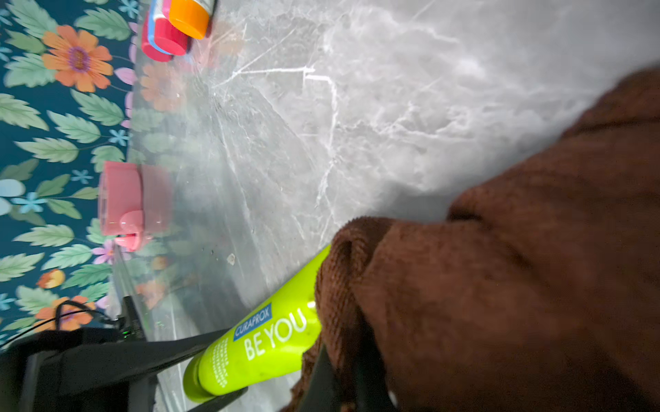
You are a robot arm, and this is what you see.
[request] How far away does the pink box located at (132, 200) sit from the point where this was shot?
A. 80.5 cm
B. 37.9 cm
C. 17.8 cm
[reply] B
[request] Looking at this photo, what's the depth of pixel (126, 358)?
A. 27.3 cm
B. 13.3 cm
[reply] B
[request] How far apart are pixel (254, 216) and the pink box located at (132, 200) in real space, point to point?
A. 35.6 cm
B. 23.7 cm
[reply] A
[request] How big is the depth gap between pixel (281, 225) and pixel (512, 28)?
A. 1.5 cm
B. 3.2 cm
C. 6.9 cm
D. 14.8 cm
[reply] C
